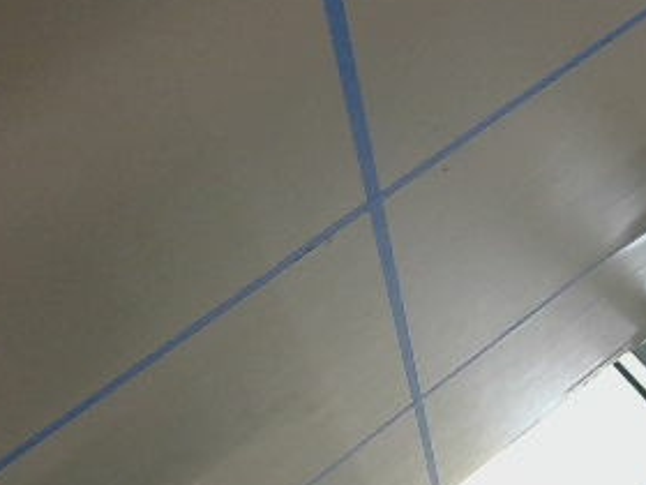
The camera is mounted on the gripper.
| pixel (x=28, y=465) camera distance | 67.2 cm |
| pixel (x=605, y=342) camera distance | 135.3 cm |
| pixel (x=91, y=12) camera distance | 43.6 cm |
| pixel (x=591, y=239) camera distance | 102.3 cm |
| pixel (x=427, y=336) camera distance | 93.5 cm |
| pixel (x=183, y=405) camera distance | 74.2 cm |
